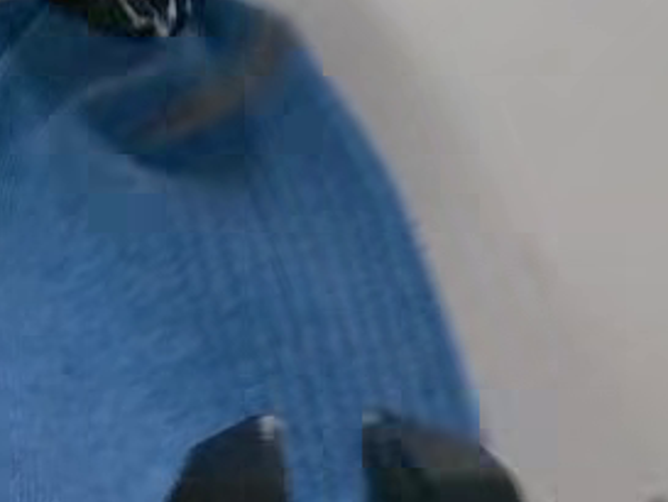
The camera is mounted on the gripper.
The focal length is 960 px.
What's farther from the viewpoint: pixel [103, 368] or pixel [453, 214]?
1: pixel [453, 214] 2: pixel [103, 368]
1: pixel [453, 214]
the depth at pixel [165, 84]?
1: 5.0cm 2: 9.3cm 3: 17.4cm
3: 17.4cm
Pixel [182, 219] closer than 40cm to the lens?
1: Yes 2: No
1: Yes
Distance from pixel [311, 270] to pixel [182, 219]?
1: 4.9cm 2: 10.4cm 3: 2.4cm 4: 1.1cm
3: 2.4cm
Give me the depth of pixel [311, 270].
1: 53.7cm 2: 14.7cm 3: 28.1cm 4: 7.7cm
2: 14.7cm
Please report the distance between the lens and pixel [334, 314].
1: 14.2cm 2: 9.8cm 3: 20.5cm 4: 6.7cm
1: 14.2cm
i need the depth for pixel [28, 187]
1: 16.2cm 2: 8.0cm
1: 16.2cm
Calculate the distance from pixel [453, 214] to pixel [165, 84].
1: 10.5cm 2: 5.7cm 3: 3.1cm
2: 5.7cm
